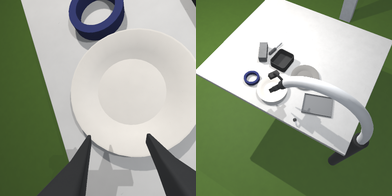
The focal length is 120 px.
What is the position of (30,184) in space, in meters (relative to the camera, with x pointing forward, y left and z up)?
(1.184, 0.642, -0.828)

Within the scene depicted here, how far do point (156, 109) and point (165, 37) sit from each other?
0.374 feet

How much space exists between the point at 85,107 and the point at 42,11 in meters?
0.26

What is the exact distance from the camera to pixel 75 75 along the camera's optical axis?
0.21 metres

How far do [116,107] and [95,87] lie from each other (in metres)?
0.05

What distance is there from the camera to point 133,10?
21.9 centimetres

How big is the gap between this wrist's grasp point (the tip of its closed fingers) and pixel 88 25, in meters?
0.21

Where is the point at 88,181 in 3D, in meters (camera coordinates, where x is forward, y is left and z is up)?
(0.203, 0.016, -0.143)

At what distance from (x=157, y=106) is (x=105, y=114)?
0.282 feet

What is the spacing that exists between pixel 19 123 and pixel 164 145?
4.893ft

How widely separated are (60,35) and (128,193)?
323 millimetres

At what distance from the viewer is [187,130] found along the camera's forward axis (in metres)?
0.15

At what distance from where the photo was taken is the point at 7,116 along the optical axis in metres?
1.38

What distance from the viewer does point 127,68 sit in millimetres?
205

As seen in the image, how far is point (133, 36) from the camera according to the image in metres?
0.19

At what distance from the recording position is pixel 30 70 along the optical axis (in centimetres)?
137.5

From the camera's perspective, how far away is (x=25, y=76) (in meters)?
1.38

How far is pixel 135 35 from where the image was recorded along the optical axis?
0.19 m

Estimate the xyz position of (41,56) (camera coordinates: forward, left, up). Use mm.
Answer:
(269, 123, 92)
